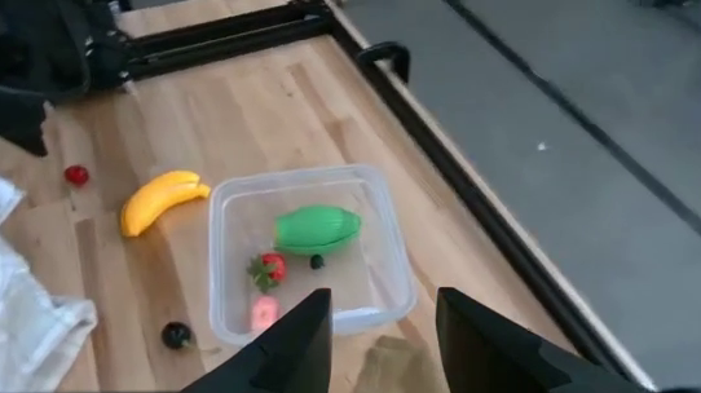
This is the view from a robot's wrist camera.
Swiping the dark berry toward the gripper: right or left, from the camera's view?
Right.
Suppose this picture is shown in an ordinary, unmirrored preview. Does the tupperware appear on the left or right side of the dark berry?
Right.
